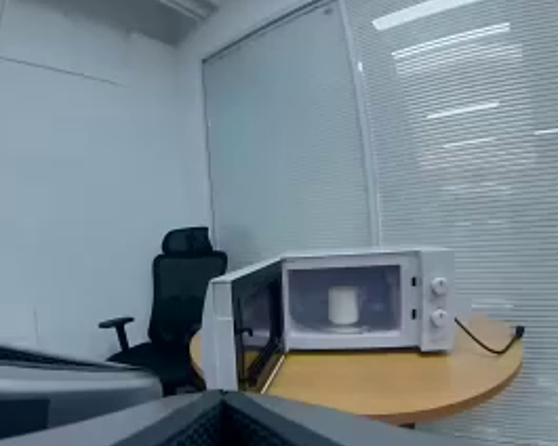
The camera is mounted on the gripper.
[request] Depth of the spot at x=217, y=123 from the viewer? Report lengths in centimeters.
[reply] 220.1 centimeters
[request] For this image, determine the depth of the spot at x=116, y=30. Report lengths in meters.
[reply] 2.022 meters
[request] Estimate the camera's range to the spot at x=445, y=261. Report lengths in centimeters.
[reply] 75.1 centimeters
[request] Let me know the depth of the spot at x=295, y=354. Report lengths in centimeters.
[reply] 83.2 centimeters
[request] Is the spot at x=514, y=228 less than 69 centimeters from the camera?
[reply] no
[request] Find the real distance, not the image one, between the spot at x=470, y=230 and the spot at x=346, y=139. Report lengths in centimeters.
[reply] 75.7 centimeters
